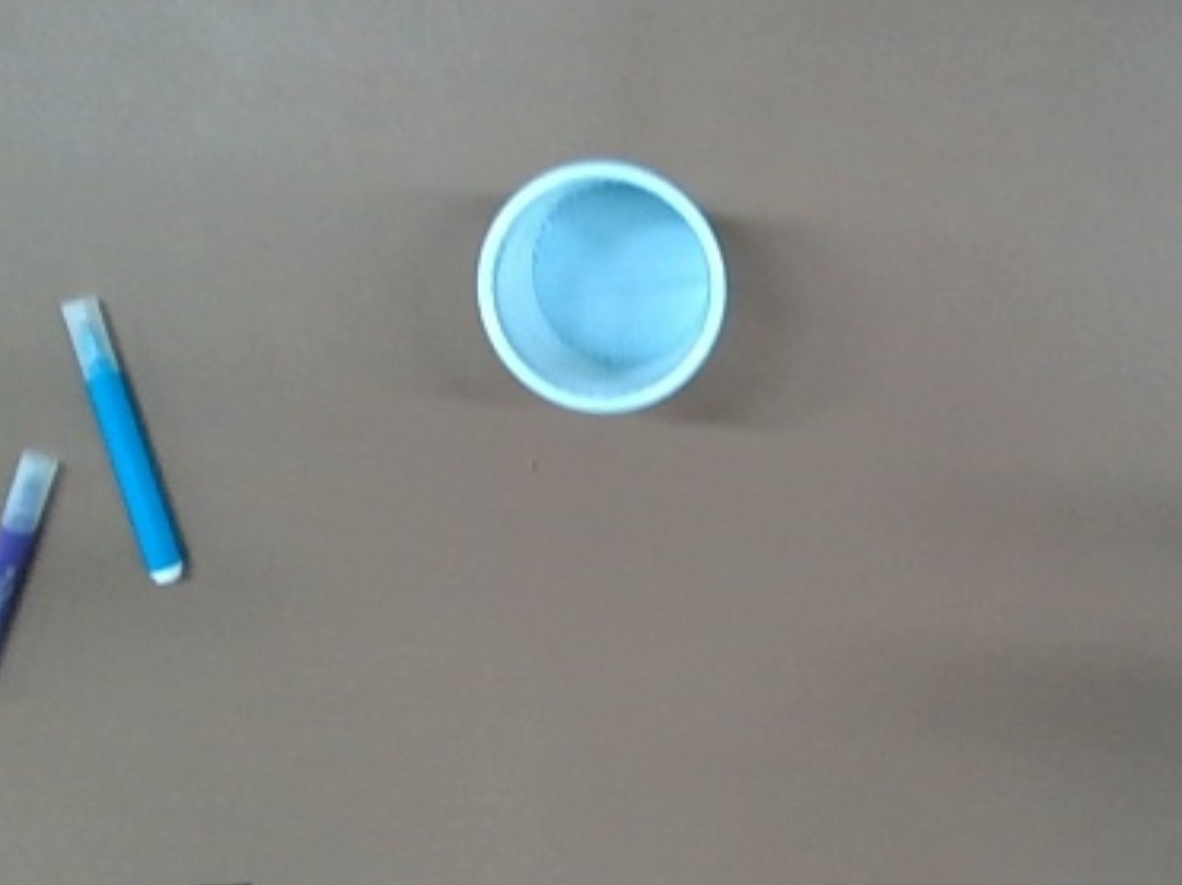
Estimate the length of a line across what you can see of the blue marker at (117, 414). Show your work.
True size ≈ 13.3 cm
Edges: (80, 301), (171, 579)
Size in pixels = √((171 - 80)² + (579 - 301)²) = 293 px
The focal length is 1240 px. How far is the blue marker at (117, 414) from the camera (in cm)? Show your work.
Distance = focal length · true size / size in pixels = 1240 · 13.3 / 293 = 56.3 cm
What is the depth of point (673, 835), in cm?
60.4
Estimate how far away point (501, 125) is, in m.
0.533
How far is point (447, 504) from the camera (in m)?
0.570
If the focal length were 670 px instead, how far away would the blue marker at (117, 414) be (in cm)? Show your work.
Distance = focal length · true size / size in pixels = 670 · 13.3 / 293 = 30.4 cm
